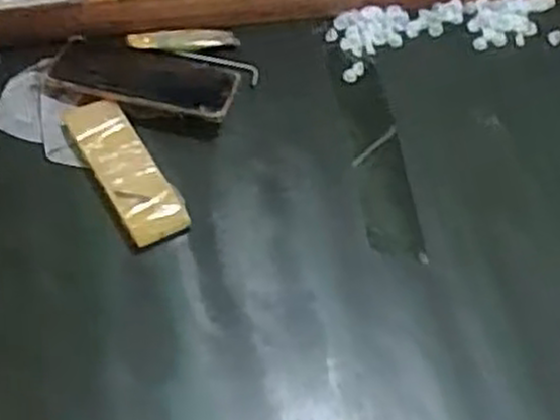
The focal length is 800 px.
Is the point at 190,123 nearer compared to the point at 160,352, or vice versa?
the point at 160,352

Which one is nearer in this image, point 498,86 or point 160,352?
point 160,352

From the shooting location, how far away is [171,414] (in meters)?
0.550

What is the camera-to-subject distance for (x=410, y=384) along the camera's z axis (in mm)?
593

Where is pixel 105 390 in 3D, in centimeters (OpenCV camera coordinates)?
(-12.4, 12.9, 55.5)

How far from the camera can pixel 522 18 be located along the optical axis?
758 mm

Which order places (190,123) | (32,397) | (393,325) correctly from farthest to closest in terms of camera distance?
(190,123) → (393,325) → (32,397)

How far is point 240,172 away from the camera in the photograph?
66.1 cm

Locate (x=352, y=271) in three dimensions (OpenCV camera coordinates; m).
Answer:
(0.054, 0.047, 0.623)

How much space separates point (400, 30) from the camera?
2.432 feet

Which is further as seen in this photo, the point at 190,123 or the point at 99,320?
the point at 190,123

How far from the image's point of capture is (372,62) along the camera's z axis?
728mm

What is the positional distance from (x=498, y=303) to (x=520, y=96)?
17.9cm

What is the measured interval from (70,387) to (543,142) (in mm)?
407

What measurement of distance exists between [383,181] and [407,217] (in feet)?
0.128

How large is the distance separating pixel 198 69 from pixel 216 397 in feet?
1.013

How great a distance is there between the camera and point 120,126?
652mm

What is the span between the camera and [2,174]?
643 mm

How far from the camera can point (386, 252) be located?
0.632 meters

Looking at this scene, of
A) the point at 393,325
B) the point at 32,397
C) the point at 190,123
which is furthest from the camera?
the point at 190,123

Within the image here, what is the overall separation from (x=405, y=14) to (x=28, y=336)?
0.430 metres

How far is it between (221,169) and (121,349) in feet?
0.582

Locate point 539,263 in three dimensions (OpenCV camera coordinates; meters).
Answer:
(0.188, 0.040, 0.624)
